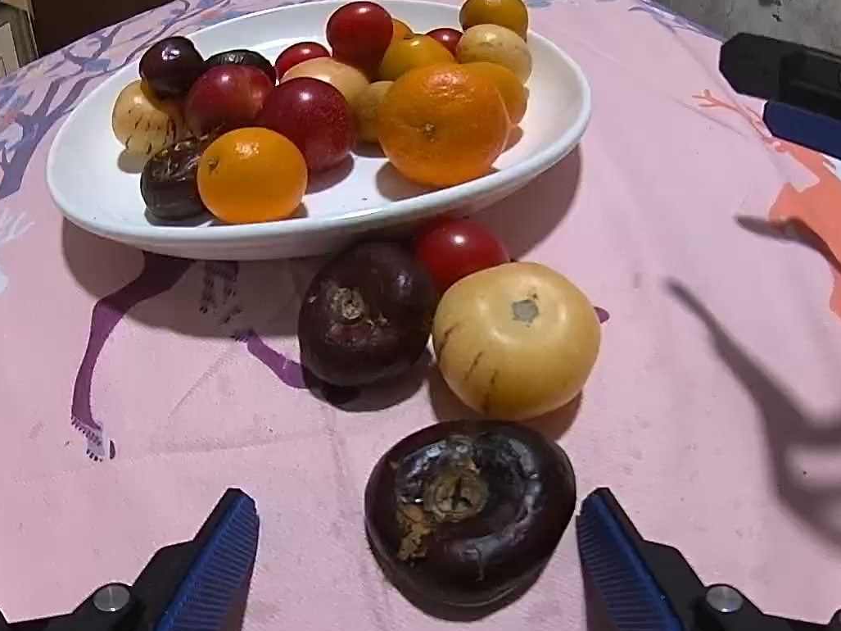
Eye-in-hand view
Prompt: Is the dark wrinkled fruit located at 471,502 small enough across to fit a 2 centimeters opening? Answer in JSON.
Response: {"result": false}

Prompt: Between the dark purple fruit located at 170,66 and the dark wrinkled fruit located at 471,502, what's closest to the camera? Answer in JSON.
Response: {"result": "dark wrinkled fruit"}

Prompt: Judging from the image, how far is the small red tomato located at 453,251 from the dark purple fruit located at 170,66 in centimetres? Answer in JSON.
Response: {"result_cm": 15.6}

